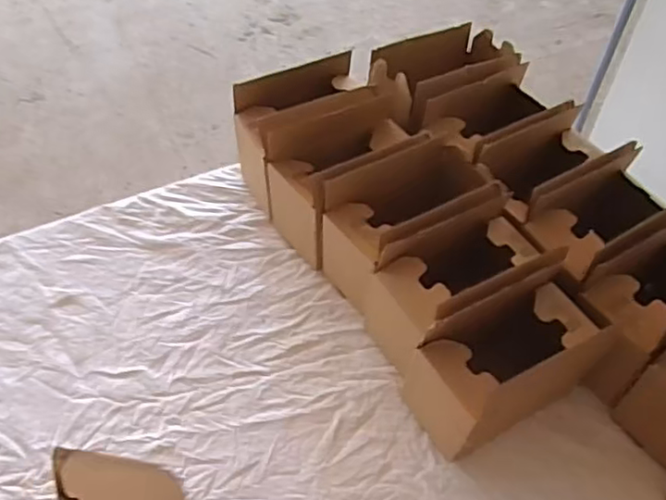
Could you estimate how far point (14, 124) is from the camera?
2193 millimetres

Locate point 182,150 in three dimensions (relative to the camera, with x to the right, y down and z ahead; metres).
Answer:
(-0.514, -0.341, 2.208)

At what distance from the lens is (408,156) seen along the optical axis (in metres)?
0.822

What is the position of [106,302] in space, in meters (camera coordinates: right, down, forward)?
(-0.306, 0.071, 0.875)

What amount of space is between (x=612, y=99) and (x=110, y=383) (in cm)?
106.6

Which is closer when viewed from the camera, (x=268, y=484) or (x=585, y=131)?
(x=268, y=484)

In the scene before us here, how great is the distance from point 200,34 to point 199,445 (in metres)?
2.090

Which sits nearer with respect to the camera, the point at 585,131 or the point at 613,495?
the point at 613,495

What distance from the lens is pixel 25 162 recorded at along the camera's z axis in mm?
2084

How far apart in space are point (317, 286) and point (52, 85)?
5.917 ft

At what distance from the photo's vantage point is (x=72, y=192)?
2054mm

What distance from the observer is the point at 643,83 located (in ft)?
3.990

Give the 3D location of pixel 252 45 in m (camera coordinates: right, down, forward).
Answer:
(-0.308, -0.786, 2.474)

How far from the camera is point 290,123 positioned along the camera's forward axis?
847 millimetres

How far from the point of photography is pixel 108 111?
2.247 metres

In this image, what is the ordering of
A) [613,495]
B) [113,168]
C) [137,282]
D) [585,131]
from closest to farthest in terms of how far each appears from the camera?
1. [613,495]
2. [137,282]
3. [585,131]
4. [113,168]

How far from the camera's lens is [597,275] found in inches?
28.69

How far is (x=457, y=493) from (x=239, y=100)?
1.934 ft

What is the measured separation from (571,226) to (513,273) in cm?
14.6

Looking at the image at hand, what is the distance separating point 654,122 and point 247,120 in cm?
83.4

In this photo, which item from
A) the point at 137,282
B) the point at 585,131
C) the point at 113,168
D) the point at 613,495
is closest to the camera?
the point at 613,495

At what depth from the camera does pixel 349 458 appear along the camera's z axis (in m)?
0.750

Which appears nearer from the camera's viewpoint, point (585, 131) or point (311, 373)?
point (311, 373)
